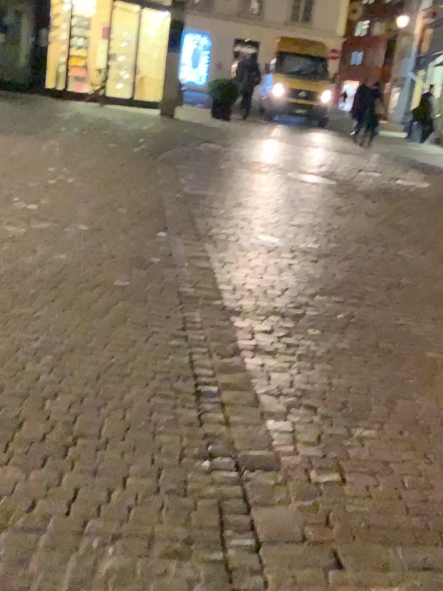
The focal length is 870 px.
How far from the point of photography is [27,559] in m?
2.34

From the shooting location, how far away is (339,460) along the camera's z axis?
3271 millimetres

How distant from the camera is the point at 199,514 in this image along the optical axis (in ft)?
8.98

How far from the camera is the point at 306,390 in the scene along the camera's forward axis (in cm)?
398

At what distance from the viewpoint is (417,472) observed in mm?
3240

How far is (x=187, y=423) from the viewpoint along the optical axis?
3.43 m

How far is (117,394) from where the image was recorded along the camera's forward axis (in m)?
3.60

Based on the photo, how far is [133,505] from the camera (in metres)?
2.72

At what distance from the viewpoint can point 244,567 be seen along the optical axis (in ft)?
8.08
